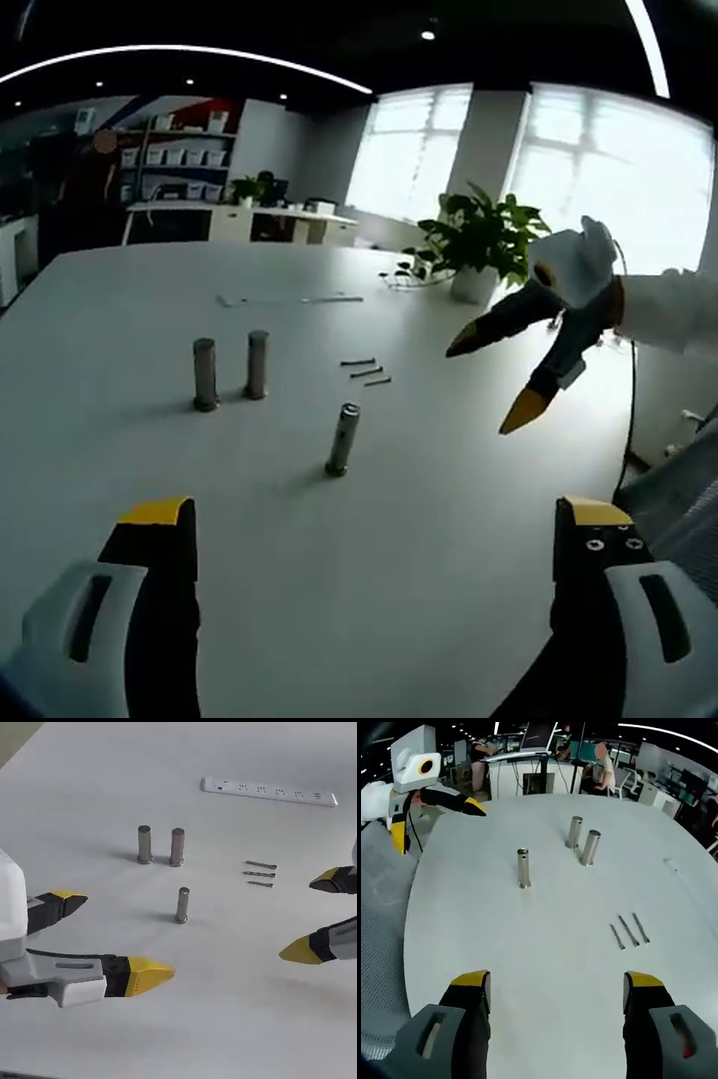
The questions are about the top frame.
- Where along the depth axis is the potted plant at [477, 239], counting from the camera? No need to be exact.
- approximately 81 cm
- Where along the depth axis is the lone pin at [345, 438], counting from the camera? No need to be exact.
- approximately 22 cm
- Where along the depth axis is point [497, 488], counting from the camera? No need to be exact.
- approximately 26 cm
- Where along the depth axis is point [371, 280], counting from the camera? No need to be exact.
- approximately 84 cm
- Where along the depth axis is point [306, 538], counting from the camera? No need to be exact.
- approximately 18 cm
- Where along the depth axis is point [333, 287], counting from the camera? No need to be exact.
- approximately 71 cm
